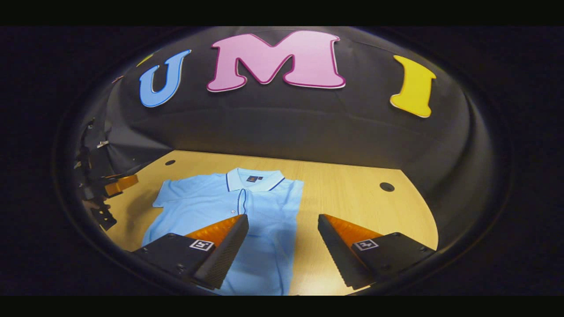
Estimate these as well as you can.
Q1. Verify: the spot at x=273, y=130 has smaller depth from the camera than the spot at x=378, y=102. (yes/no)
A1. no

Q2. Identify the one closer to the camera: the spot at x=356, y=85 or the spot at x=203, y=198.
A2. the spot at x=356, y=85

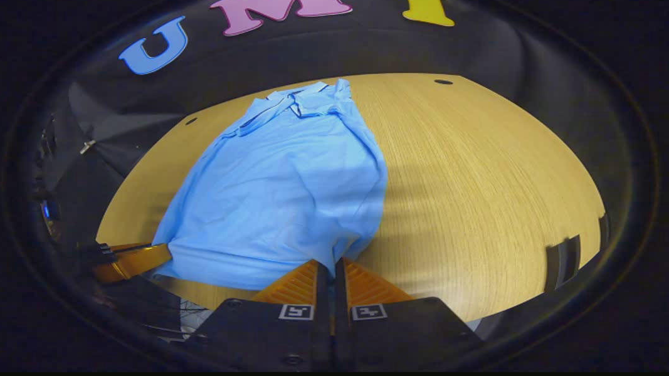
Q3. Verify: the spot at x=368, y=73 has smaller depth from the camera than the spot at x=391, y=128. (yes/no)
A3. no

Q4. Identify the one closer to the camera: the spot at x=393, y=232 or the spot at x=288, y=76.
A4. the spot at x=393, y=232

